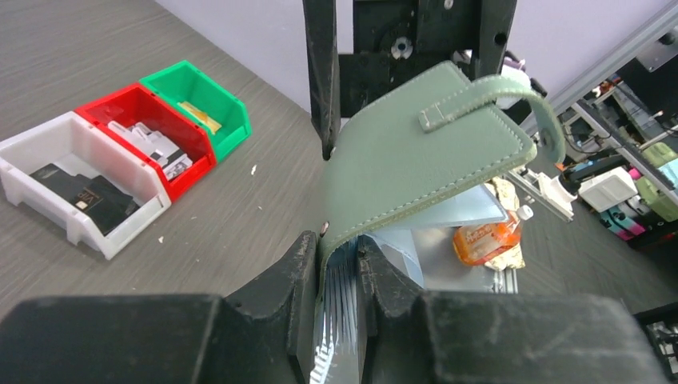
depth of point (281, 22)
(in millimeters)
Around 805 millimeters.

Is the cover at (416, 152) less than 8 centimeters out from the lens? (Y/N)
N.

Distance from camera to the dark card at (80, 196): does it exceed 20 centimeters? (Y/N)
Y.

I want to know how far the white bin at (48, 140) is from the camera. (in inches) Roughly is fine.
Around 18 inches.

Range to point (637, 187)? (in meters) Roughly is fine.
Around 4.27 meters.

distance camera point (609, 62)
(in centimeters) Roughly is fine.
Around 66 centimeters.

